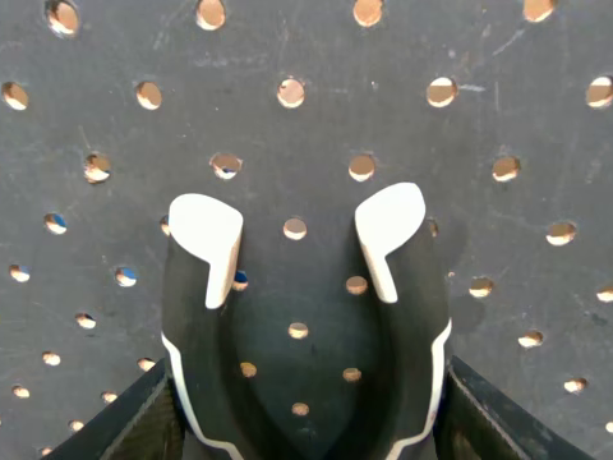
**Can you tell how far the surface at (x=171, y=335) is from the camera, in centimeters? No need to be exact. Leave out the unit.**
8

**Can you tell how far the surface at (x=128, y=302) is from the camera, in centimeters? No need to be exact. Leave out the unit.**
10

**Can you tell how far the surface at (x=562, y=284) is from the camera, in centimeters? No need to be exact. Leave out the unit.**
9

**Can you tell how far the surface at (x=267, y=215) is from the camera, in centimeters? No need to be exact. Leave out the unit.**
8

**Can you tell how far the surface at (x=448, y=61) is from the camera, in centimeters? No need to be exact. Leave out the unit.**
7

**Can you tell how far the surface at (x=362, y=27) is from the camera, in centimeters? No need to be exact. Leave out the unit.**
7

